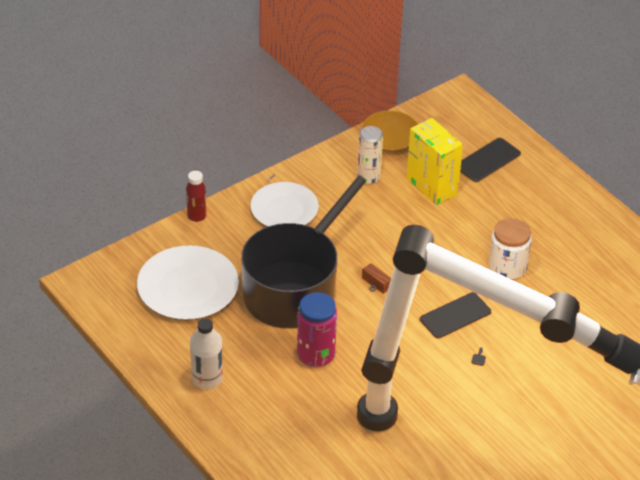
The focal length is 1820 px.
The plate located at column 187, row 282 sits 3.86 meters from the camera.
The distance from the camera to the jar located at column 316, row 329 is 3.62 meters.
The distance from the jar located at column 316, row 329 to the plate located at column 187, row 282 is 0.38 meters.
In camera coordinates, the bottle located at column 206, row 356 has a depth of 3.59 meters.
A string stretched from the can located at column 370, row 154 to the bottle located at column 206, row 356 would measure 0.69 meters.
